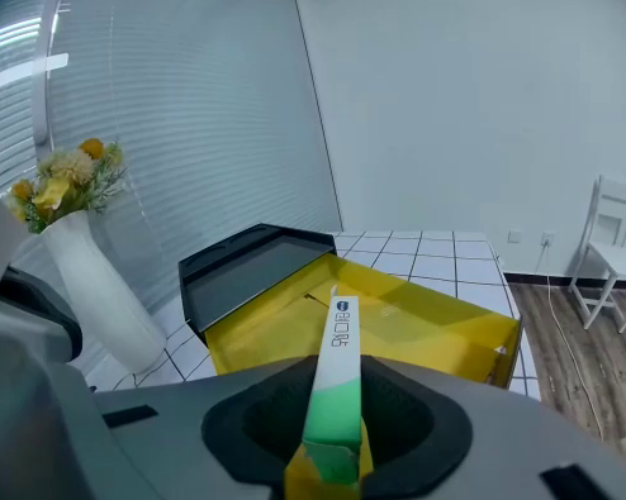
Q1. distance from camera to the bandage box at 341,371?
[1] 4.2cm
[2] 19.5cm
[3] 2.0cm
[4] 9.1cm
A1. [4] 9.1cm

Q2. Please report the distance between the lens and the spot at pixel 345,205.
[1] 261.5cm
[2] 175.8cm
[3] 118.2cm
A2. [3] 118.2cm

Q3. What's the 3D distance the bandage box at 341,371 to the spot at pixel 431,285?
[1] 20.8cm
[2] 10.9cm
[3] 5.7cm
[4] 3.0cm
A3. [1] 20.8cm

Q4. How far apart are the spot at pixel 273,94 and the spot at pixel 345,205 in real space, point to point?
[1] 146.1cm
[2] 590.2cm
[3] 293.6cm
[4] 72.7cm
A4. [4] 72.7cm

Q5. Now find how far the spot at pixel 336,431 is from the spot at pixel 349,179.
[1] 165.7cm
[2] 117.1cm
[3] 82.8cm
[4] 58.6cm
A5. [2] 117.1cm

